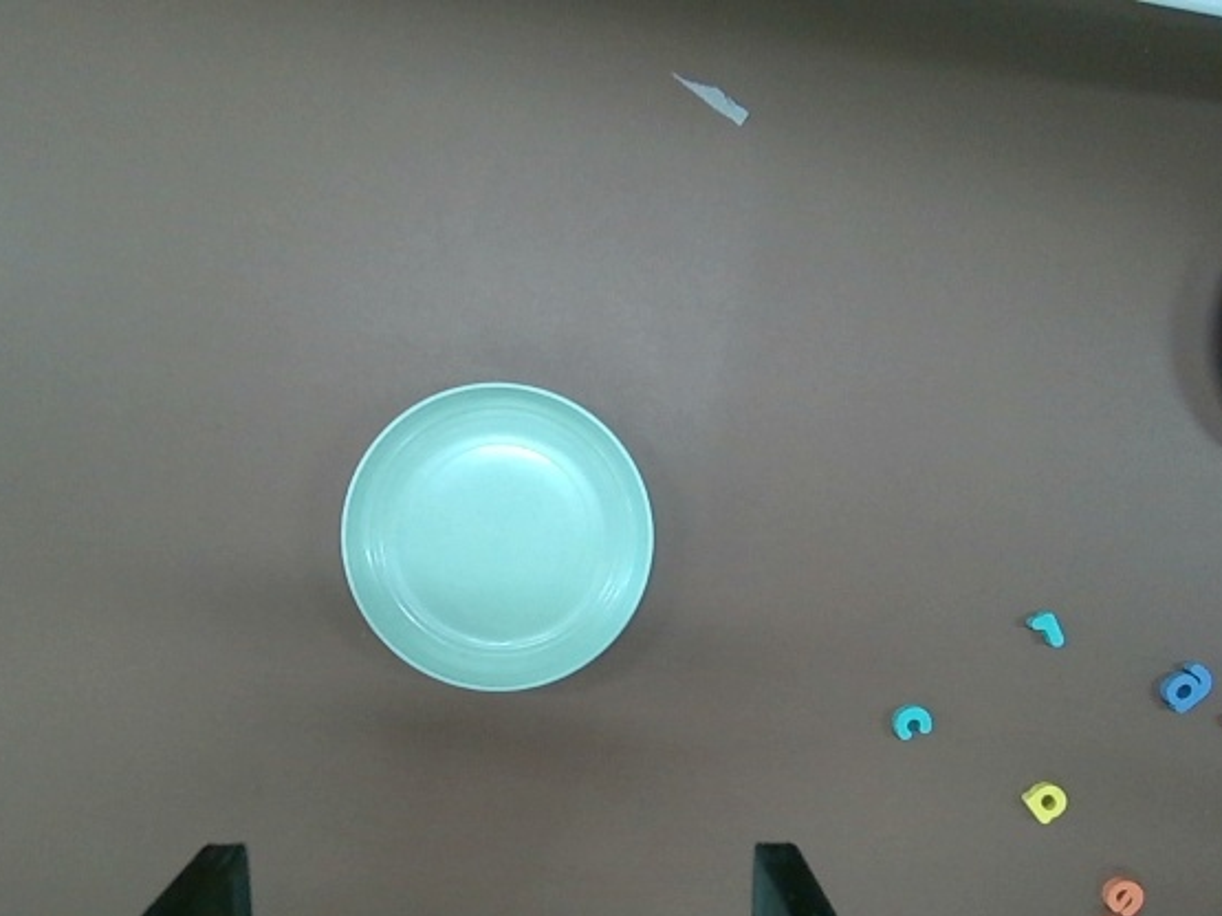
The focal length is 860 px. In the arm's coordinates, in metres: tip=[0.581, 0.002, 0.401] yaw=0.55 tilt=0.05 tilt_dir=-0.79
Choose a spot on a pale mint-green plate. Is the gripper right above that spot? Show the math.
Pale mint-green plate: pixel (498, 516)
Going straight down, the gripper lands at: (534, 547)
Gap right in the picture ~ -0.023 m
Gap up in the picture ~ 0.022 m
Picture right, in the arm's axes = (cos(yaw), sin(yaw)) = (cos(0.55), sin(0.55)) = (0.853, 0.523)
Picture up, in the arm's axes = (-sin(yaw), cos(yaw)) = (-0.523, 0.853)
Move = gap right * picture right + gap up * picture up = -0.023 * (0.853, 0.523) + 0.022 * (-0.523, 0.853) = (-0.031, 0.007) m
Target = tip + move = (0.581, 0.002) + (-0.031, 0.007) = (0.550, 0.009) m
Length of the move = sqrt((-0.031)**2 + 0.007**2) = 0.032 m
Lined up (within 0.02 m)? 0.032 >= 0.02, so no
